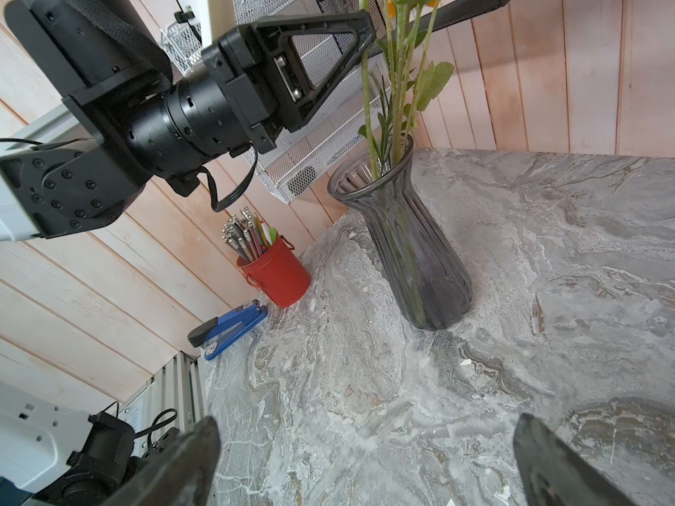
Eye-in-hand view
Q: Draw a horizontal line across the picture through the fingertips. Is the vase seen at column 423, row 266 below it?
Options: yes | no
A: no
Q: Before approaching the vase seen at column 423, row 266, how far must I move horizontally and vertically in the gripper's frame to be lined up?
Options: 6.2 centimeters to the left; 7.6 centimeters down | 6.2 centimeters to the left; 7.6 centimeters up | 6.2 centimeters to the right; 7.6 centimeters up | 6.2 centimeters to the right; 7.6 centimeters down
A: 6.2 centimeters to the right; 7.6 centimeters down
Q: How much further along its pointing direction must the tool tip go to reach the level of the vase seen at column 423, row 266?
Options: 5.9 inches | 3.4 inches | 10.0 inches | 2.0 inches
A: 10.0 inches
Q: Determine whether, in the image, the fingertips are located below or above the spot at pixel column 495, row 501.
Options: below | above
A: above
